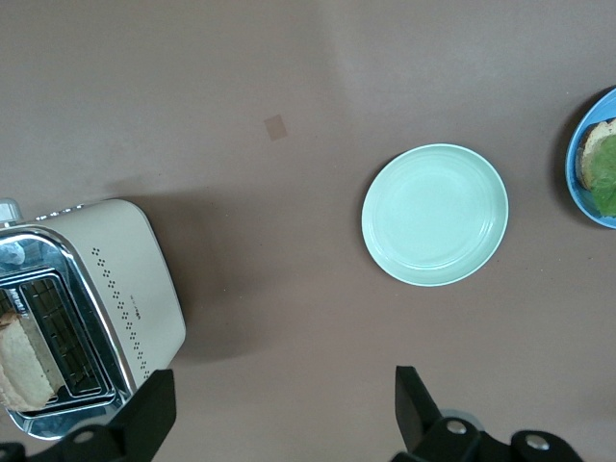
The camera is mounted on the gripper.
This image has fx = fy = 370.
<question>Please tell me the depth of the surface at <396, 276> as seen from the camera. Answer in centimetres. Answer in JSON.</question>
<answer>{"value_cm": 53.5}</answer>
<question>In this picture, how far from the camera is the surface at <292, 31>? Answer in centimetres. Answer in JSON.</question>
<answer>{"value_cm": 47.2}</answer>
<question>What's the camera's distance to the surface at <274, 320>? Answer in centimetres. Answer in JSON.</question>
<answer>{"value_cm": 58.1}</answer>
